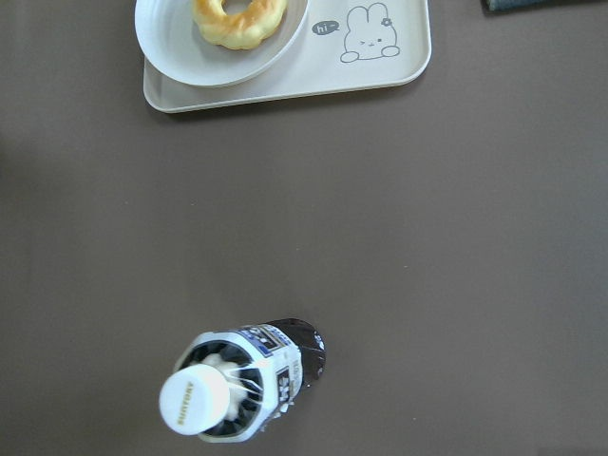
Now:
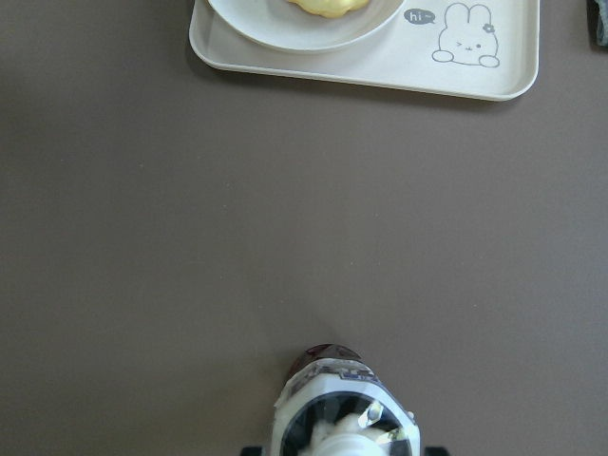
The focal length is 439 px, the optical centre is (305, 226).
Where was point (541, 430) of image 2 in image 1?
[478, 365]
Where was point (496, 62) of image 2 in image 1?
[396, 50]
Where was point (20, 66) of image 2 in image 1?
[32, 146]
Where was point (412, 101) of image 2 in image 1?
[329, 102]
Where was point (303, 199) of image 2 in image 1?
[251, 204]
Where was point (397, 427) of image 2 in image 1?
[248, 360]
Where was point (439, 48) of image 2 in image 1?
[346, 51]
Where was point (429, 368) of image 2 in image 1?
[373, 325]
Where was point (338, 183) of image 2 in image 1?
[277, 185]
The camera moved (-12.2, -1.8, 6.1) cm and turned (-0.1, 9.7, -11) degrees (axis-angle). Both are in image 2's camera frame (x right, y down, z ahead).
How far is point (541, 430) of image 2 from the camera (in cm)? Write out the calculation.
Same point in image 1: (478, 365)
Lens distortion: small
Without the rotation = (478, 365) rotated by (0.1, -9.7, 11) degrees = (369, 380)
Disparity in x = 369 - 541 = -172 px
Pixels from centre = 369 - 305 = 64 px
Depth = (focal length * move right - pixels from centre * move ahead) / disparity = (439 * (-12.2) - 64 * 6.1) / (-172) = (-5355.8 - 390.4) / (-172) = -5746.2 / (-172) = 33.4 cm
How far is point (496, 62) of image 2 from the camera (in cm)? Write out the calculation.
Same point in image 1: (396, 50)
Lens distortion: small
Without the rotation = (396, 50) rotated by (0.1, -9.7, 11) degrees = (352, 67)
Disparity in x = 352 - 496 = -144 px
Pixels from centre = 352 - 305 = 47 px
Depth = (focal length * move right - pixels from centre * move ahead) / disparity = (439 * (-12.2) - 47 * 6.1) / (-144) = (-5355.8 - 286.7) / (-144) = -5642.5 / (-144) = 39.2 cm
